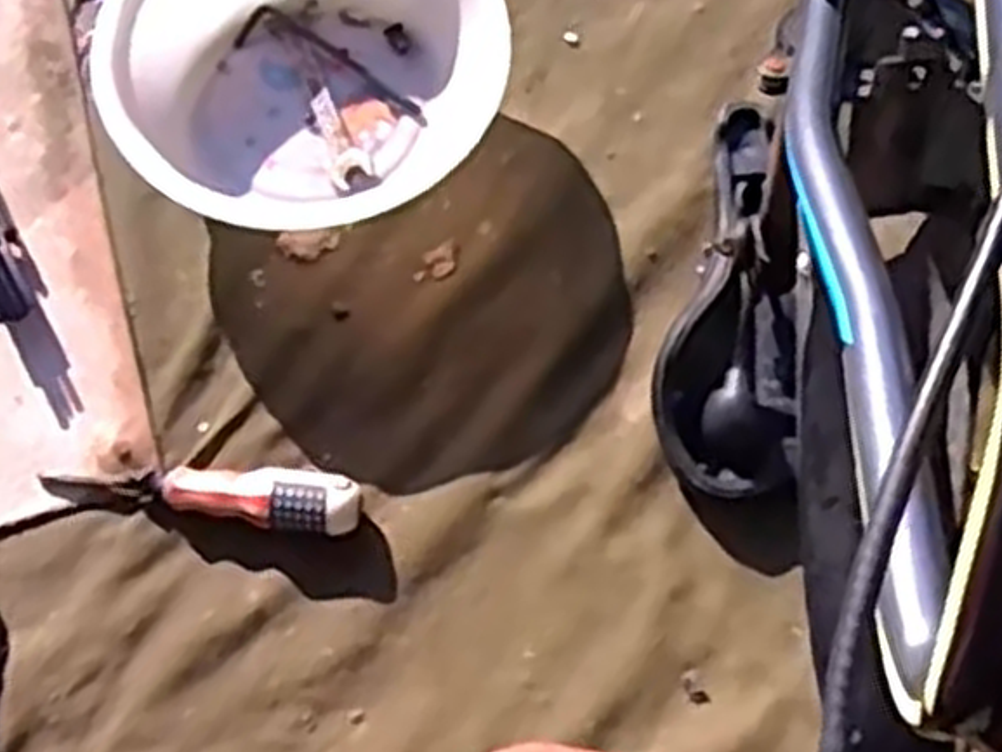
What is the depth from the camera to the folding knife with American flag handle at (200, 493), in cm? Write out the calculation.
Edges: (40, 475), (362, 511)
True size parallel to the image plane ≈ 19.1 cm
Size in the image = sqrt((362 - 40)^2 + (511 - 475)^2) = 324 px
Focal length ≈ 1260 px
Distance = focal length * true size / size in the image = 1260 * 19.1 / 324 = 74.3 cm
